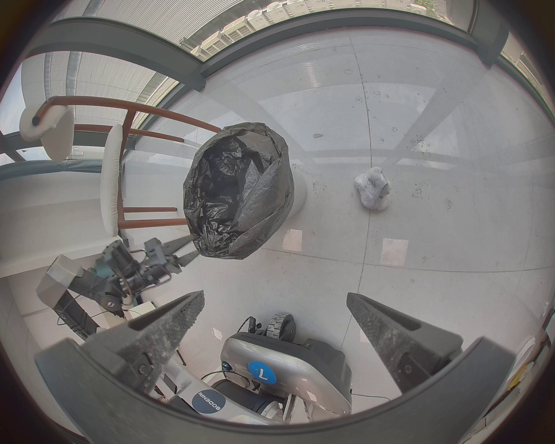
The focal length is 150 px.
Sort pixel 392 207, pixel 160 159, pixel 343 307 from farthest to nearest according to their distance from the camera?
pixel 160 159 > pixel 343 307 > pixel 392 207

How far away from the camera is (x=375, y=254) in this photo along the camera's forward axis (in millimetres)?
397

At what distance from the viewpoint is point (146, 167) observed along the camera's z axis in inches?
40.99

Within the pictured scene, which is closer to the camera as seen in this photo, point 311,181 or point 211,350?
point 311,181

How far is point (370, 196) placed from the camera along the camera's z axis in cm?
34.9

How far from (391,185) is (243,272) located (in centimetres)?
64.3

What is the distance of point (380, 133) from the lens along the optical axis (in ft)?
1.128

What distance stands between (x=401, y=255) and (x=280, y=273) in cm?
41.4

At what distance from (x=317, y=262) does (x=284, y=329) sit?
27.3cm

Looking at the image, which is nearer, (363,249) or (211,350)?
(363,249)

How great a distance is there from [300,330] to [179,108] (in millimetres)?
1480

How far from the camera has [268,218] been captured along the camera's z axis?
260 millimetres

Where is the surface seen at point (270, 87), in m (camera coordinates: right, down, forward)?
(-0.028, -0.534, 0.469)

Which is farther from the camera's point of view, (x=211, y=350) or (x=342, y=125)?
(x=211, y=350)

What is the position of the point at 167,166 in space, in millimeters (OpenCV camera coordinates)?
(-753, -379, 843)

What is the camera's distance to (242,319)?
0.692m

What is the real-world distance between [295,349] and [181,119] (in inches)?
33.85

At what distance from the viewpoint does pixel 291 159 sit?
1.576ft

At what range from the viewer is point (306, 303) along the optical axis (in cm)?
51.5

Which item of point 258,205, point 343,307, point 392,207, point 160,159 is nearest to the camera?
point 258,205

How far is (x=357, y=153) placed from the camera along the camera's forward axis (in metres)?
0.385

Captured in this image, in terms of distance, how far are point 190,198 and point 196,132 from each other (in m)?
0.621

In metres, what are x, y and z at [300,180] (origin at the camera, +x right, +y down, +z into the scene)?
(0.074, -0.134, 0.466)
